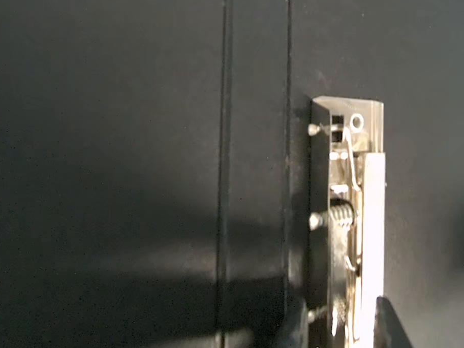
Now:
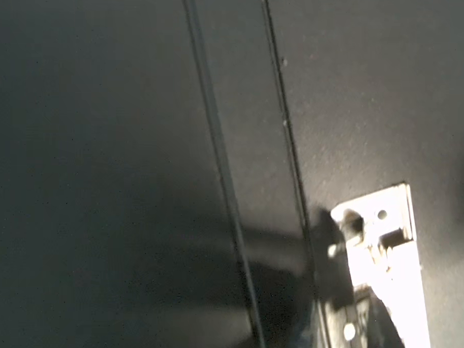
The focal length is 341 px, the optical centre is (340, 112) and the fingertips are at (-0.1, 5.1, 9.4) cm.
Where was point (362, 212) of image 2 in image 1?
[342, 113]
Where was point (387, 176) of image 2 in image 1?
[365, 89]
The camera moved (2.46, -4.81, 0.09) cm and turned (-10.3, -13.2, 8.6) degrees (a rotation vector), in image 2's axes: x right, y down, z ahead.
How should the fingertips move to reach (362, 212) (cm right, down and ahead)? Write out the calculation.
In image 1: (342, 113)
Lens distortion: small
With the camera's turn undone = (342, 113) rotated by (10.3, 13.2, -8.6) degrees = (418, 44)
Shift in y = 44 - 212 = -168 px
Pixels from centre = 44 - 112 = -68 px
Depth = (focal length * move down - pixels from centre * move ahead) / shift = (341 * (-4.81) - (-68) * 0.09) / (-168) = (-1640.21 - (-6.12)) / (-168) = -1634.09 / (-168) = 9.7 cm
Right of the camera ≈ 0.6 cm
Down from the camera ≈ 2.6 cm
Offset = (right, down, depth) - fingertips = (0.6, 2.6, 9.7) - (-0.1, 5.1, 9.4) = (0.7, -2.5, 0.3) cm
Between the fingers? no
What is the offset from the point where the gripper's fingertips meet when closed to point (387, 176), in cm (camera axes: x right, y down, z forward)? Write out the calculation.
In image 1: (365, 89)
Lens distortion: small
With the camera's turn undone = (365, 89) rotated by (10.3, 13.2, -8.6) degrees = (440, 13)
Shift in y = 13 - 176 = -163 px
Pixels from centre = 13 - 112 = -99 px
Depth = (focal length * move down - pixels from centre * move ahead) / shift = (341 * (-4.81) - (-99) * 0.09) / (-163) = (-1640.21 - (-8.91)) / (-163) = -1631.3 / (-163) = 10.0 cm
Right of the camera ≈ 1.4 cm
Down from the camera ≈ 1.7 cm
Offset = (right, down, depth) - fingertips = (1.4, 1.7, 10.0) - (-0.1, 5.1, 9.4) = (1.5, -3.4, 0.6) cm
Between the fingers? no
